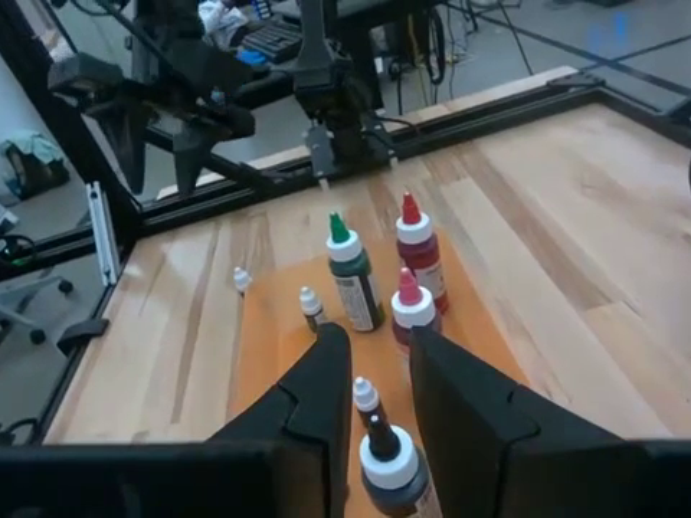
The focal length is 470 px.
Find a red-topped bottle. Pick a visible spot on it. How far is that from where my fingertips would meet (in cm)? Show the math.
Where the fingertips would meet: pixel (381, 343), depth: about 10.9 cm
Red-topped bottle: pixel (418, 246), depth: about 38.1 cm
Ahead = object depth - fingertip depth = 38.1 - 10.9 = 27.2 cm
Right of the fingertips: about 5.6 cm
Down from the fingertips: about -3.2 cm
Distance = sqrt(ahead^2 + right^2 + down^2) = sqrt(27.2^2 + 5.6^2 + (-3.2)^2) = 28.0 cm
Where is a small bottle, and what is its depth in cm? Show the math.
Pixel: (351, 266)
Opposite edges: (334, 278), (370, 265)
Size in the image = sqrt((370 - 334)^2 + (278 - 265)^2) = 38 px
Physical size: about 3.2 cm
Distance from the camera = focal length * physical size / size in the image = 470 * 3.2 / 38 = 39.6 cm
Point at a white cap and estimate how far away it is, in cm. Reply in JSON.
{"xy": [389, 474], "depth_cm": 22.2}
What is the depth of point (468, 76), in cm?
332.3
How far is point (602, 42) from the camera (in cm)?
328.5
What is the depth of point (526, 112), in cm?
68.3
